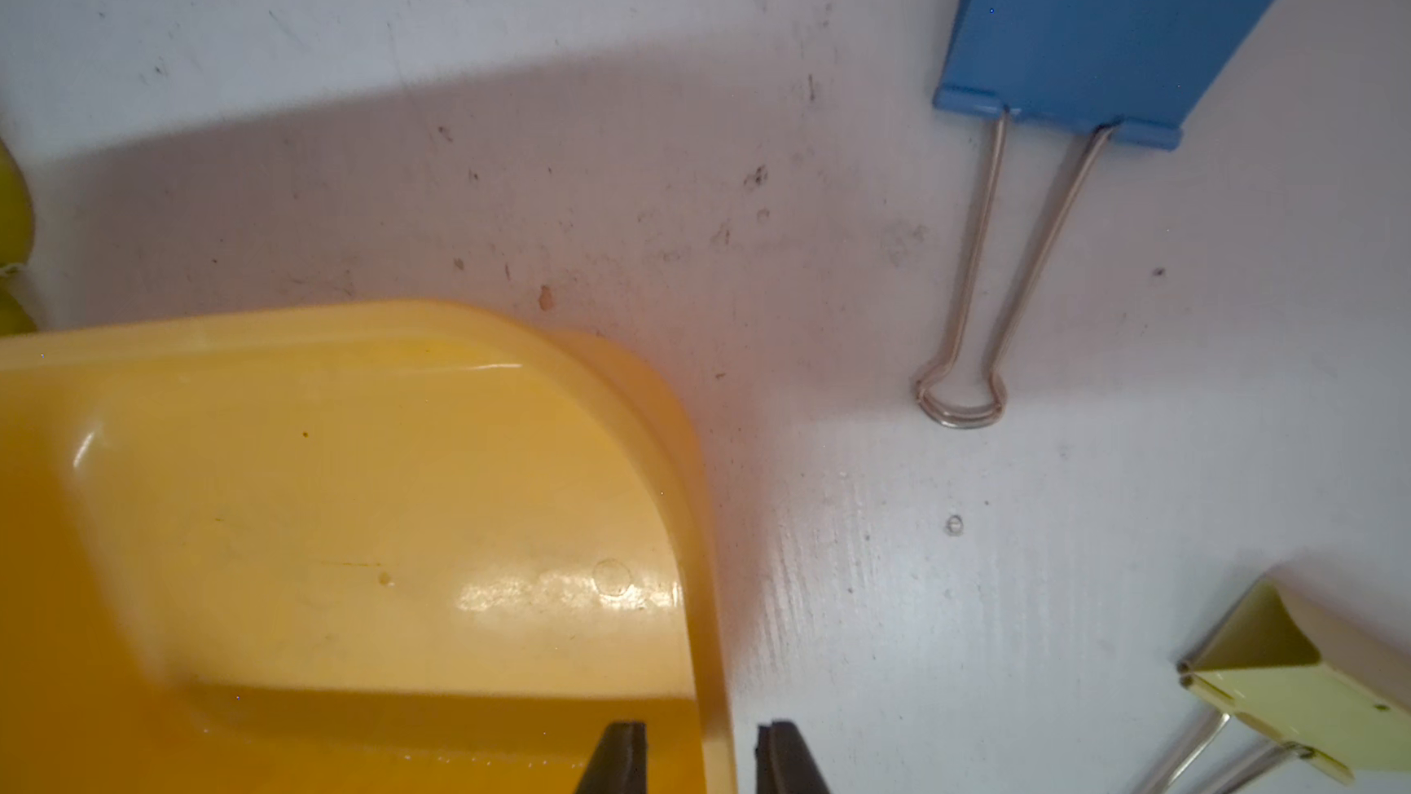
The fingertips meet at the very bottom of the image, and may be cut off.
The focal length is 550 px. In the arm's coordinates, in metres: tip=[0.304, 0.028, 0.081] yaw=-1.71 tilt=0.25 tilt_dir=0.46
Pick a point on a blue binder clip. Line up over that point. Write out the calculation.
Blue binder clip: pixel (1093, 45)
Spot straight below the gripper: (728, 713)
Gap right in the image ~ 0.066 m
Gap up in the image ~ 0.117 m
Image right, in the arm's axes = (cos(yaw), sin(yaw)) = (cos(-1.71), sin(-1.71)) = (-0.139, -0.990)
Image up, in the arm's axes = (-sin(yaw), cos(yaw)) = (0.990, -0.139)
Move = gap right * image right + gap up * image up = 0.066 * (-0.139, -0.990) + 0.117 * (0.990, -0.139) = (0.107, -0.082) m
Target = tip + move = (0.304, 0.028) + (0.107, -0.082) = (0.411, -0.054) m
Distance to move = sqrt(0.107**2 + (-0.082)**2) = 0.135 m
Lined up before the move (within 0.02 m)? 0.135 >= 0.02, so no
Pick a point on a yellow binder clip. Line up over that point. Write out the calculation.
Yellow binder clip: pixel (1349, 707)
Spot straight below the gripper: (728, 713)
Gap right in the image ~ 0.144 m
Gap up in the image ~ -0.016 m
Image right, in the arm's axes = (cos(yaw), sin(yaw)) = (cos(-1.71), sin(-1.71)) = (-0.139, -0.990)
Image up, in the arm's axes = (-sin(yaw), cos(yaw)) = (0.990, -0.139)
Move = gap right * image right + gap up * image up = 0.144 * (-0.139, -0.990) + (-0.016) * (0.990, -0.139) = (-0.036, -0.140) m
Target = tip + move = (0.304, 0.028) + (-0.036, -0.140) = (0.268, -0.112) m
Distance to move = sqrt((-0.036)**2 + (-0.140)**2) = 0.145 m
Lined up before the move (within 0.02 m)? 0.145 >= 0.02, so no
